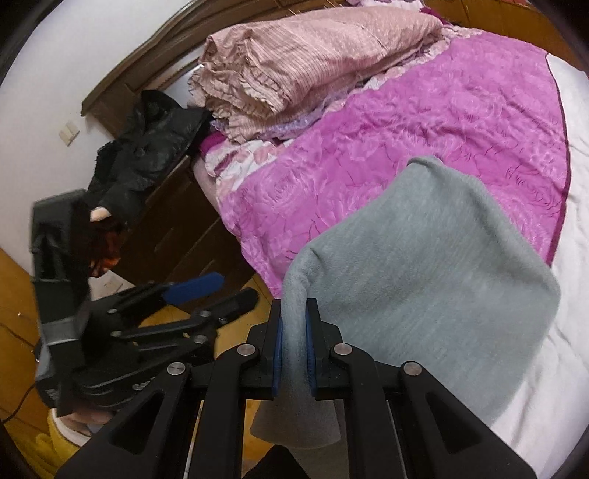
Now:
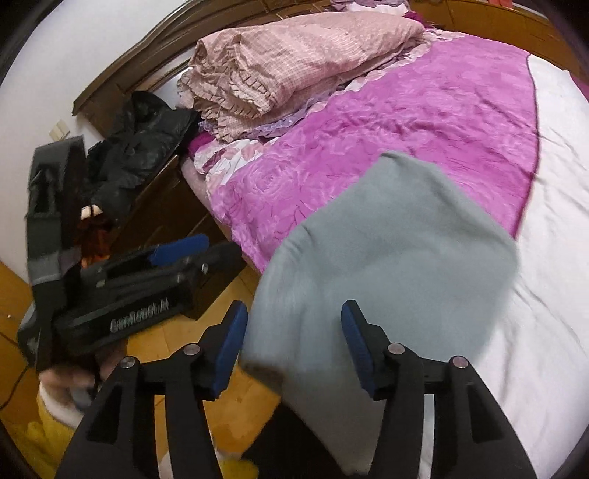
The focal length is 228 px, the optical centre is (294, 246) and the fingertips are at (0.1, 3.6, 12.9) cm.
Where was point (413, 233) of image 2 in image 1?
[443, 259]
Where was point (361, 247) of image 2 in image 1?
[382, 274]
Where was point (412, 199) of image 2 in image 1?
[446, 218]
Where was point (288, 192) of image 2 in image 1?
[303, 204]
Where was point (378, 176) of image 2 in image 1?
[408, 187]
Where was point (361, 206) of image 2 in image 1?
[385, 224]
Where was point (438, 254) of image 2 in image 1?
[470, 288]
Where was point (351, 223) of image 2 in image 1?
[373, 244]
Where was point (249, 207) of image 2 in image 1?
[260, 219]
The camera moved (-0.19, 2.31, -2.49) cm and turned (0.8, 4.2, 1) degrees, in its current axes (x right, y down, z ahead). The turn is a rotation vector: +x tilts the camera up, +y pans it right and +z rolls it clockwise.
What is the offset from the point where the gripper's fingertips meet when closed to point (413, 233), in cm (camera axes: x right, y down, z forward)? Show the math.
In image 1: (443, 259)
Lens distortion: too large to triangulate
Depth by eye ≈ 13.8 cm
Right of the camera ≈ 8.0 cm
Down from the camera ≈ -0.9 cm
Offset = (right, down, depth) − fingertips = (8.0, -0.9, 13.8) − (0.1, 3.6, 12.9) = (7.9, -4.5, 0.9) cm
Between the fingers? no
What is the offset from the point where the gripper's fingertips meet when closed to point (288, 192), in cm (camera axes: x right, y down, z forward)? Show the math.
In image 1: (303, 204)
Lens distortion: small
Corrected for the turn = (303, 204) rotated by (-0.8, -4.2, -1) degrees = (286, 207)
Disparity in y = 207 − 192 = 15 px
Pixels from centre = 207 − 246 = -39 px
Depth = (focal length × move down − pixels from centre × move ahead) ÷ disparity = (228 × 2.31 − (-39) × (-2.49)) ÷ 15 = (526.68 − 97.11) ÷ 15 = 429.57 ÷ 15 = 28.6 cm
Right of the camera ≈ -0.8 cm
Down from the camera ≈ -7.0 cm
Offset = (right, down, depth) − fingertips = (-0.8, -7.0, 28.6) − (0.1, 3.6, 12.9) = (-0.9, -10.6, 15.7) cm
Between the fingers? no
